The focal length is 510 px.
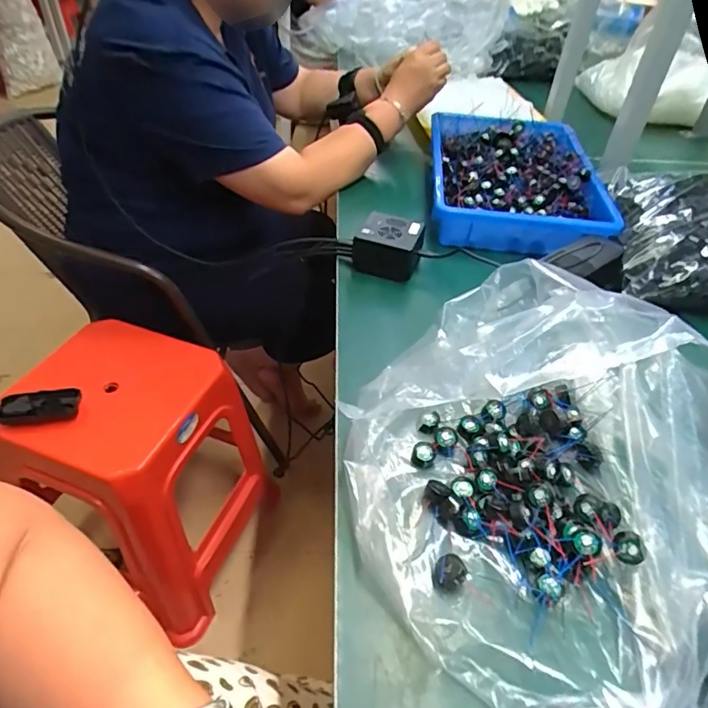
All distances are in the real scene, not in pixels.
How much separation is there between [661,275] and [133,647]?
0.633 metres

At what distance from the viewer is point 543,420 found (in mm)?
449

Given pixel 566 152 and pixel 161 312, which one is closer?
pixel 566 152

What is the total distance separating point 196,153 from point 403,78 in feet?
1.193

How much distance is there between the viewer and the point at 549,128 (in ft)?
3.005

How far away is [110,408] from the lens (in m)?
0.859

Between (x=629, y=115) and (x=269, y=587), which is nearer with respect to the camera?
(x=629, y=115)

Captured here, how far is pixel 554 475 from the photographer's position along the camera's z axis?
42.4 cm

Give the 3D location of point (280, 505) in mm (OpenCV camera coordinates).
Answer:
(-179, 370, 1249)

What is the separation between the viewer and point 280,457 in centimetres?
127.7

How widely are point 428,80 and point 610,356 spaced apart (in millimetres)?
686

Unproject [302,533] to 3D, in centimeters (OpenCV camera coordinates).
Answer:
(-12.1, 42.3, 120.5)

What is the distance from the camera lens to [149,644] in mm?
245

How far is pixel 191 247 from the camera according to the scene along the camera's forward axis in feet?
3.480

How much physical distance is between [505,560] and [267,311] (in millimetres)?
718

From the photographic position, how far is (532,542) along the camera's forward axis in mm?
387

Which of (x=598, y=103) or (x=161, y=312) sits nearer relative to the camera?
(x=161, y=312)

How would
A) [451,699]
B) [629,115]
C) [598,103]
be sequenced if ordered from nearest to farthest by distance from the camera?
[451,699], [629,115], [598,103]

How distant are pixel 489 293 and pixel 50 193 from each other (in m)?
1.088

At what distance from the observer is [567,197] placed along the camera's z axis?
771 mm

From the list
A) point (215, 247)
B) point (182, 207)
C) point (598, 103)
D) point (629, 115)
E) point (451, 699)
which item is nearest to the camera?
point (451, 699)

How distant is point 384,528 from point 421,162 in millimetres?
747

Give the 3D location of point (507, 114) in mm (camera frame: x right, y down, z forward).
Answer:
(275, -428, 914)
